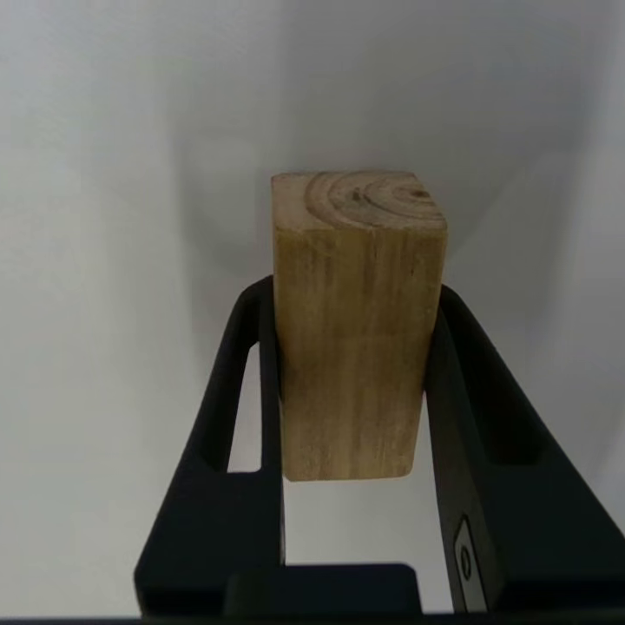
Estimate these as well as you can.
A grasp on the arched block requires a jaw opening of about 2.8 centimeters.
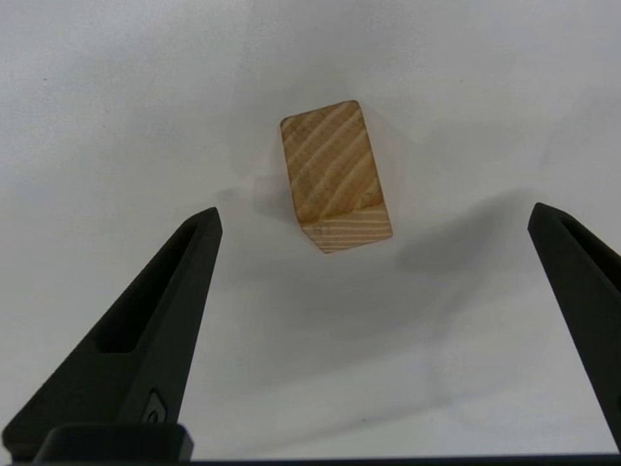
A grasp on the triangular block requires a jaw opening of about 2.5 centimeters.
